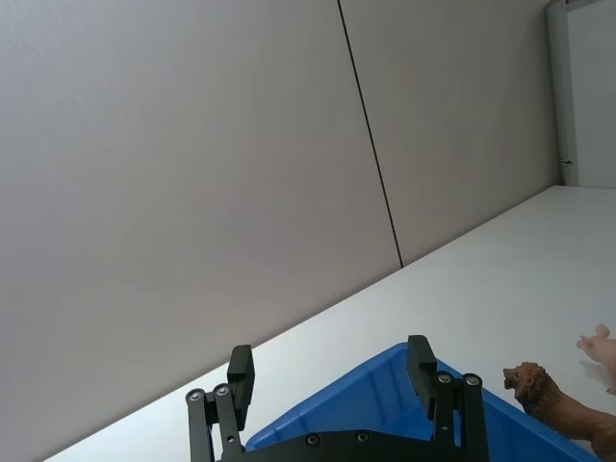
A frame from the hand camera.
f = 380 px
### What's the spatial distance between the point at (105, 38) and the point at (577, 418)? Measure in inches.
About 22.1 inches.

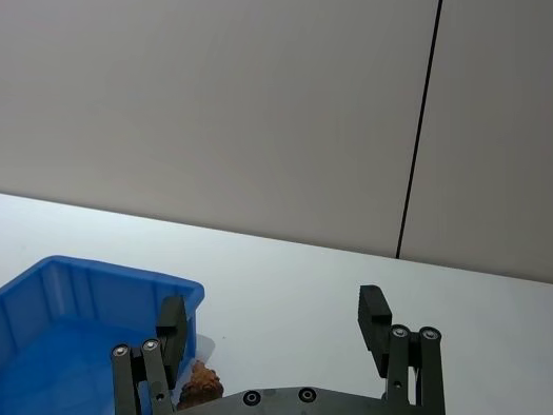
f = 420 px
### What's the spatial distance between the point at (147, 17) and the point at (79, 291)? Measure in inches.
About 14.4 inches.

